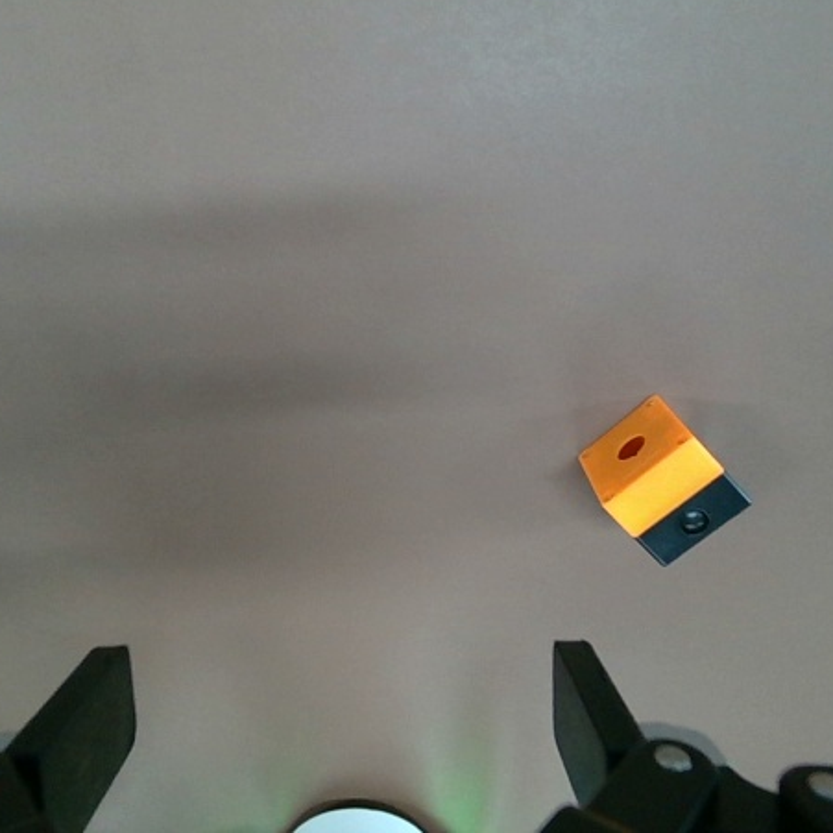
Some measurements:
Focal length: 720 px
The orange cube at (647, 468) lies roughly 13 inches from the fingertips.
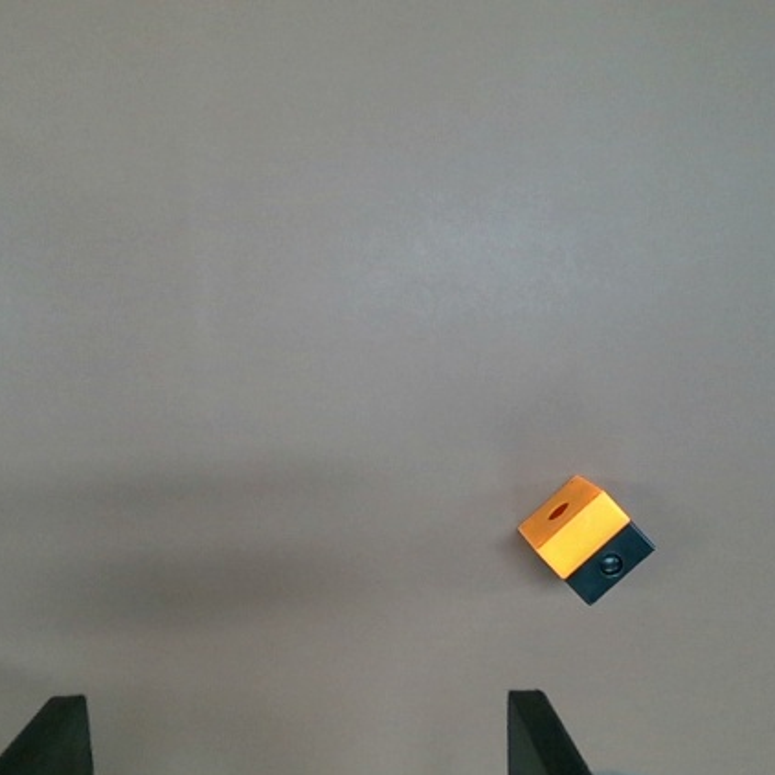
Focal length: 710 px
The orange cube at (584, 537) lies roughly 17 inches from the fingertips.
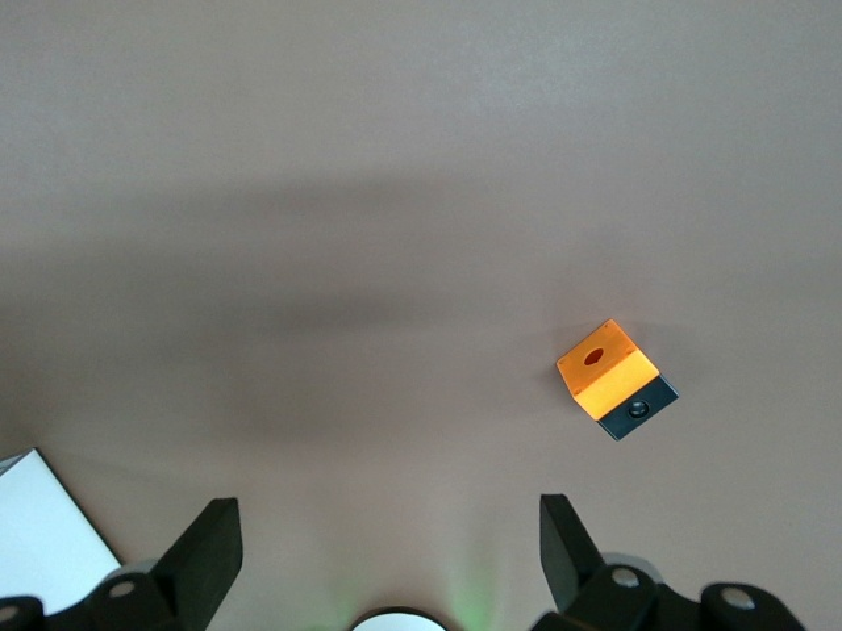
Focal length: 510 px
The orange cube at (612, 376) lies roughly 13 inches from the fingertips.
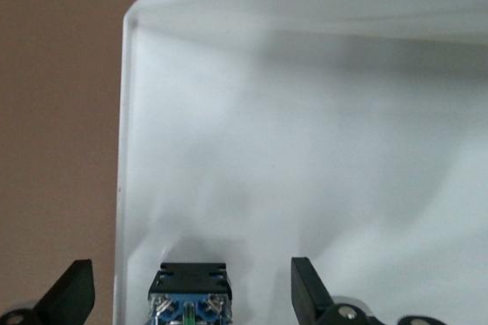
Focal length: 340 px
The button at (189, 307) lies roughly 1 inch from the fingertips.
